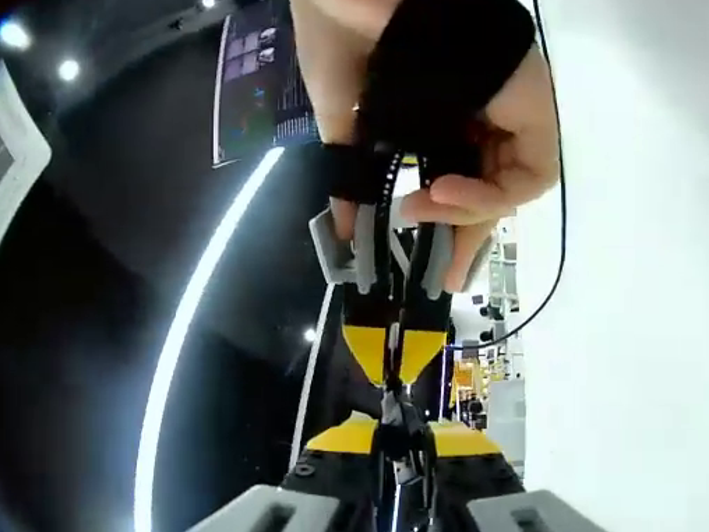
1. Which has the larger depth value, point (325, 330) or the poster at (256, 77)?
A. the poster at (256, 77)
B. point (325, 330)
B
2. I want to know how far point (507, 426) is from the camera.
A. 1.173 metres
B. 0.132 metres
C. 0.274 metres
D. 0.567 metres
A
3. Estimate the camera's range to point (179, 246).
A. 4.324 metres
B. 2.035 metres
B
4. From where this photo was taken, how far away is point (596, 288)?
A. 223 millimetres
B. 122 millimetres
A
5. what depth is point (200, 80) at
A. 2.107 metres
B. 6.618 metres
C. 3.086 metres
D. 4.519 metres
A
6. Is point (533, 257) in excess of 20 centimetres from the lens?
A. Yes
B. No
A
